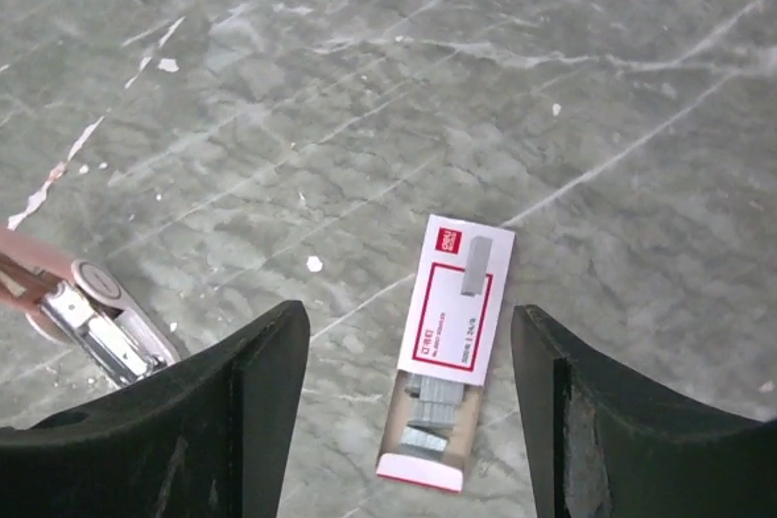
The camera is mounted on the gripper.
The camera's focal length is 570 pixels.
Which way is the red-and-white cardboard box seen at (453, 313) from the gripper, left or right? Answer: right
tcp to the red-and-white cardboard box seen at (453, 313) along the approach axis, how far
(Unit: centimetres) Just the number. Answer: 5.4
